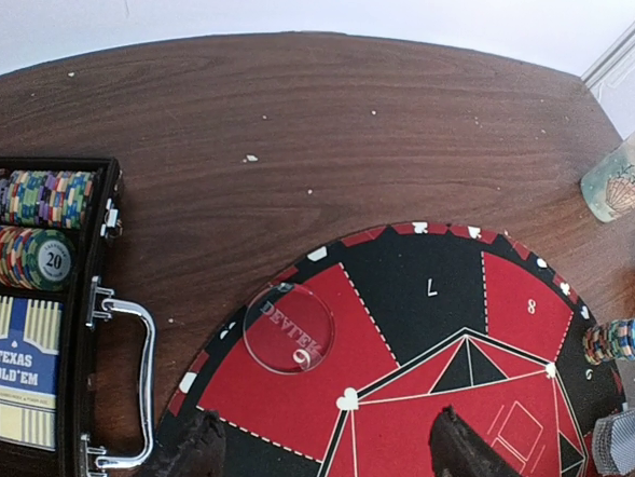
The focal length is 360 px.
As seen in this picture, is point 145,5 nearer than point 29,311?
No

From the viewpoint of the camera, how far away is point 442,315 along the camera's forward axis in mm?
270

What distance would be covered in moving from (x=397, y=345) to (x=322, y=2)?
0.364 meters

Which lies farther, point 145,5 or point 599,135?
point 599,135

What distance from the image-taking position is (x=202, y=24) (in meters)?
0.335

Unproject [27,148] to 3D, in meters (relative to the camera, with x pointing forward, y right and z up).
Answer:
(0.239, -0.250, 0.079)

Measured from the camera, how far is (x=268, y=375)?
22.1 centimetres

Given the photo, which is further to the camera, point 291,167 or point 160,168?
point 291,167

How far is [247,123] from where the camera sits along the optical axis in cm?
30.1

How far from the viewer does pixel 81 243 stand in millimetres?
191

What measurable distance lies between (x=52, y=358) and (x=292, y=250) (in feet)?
0.590

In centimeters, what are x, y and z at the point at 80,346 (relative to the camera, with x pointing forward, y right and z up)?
(16.8, -13.3, -6.0)

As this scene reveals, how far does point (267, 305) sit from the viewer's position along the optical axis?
0.780 feet

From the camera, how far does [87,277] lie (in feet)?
0.611

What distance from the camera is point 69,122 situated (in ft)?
0.848

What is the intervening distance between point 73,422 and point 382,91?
392 millimetres

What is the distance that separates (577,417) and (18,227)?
1.609 ft

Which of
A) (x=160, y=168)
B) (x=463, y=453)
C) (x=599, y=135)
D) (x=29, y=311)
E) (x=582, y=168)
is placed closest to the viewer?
(x=463, y=453)

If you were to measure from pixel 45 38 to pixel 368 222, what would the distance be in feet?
1.232

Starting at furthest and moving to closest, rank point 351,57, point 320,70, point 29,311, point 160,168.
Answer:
point 351,57 > point 320,70 > point 160,168 > point 29,311

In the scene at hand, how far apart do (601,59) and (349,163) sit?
71.7 centimetres

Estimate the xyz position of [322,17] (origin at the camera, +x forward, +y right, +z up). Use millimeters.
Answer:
(373, 5, 259)

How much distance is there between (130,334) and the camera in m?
0.209
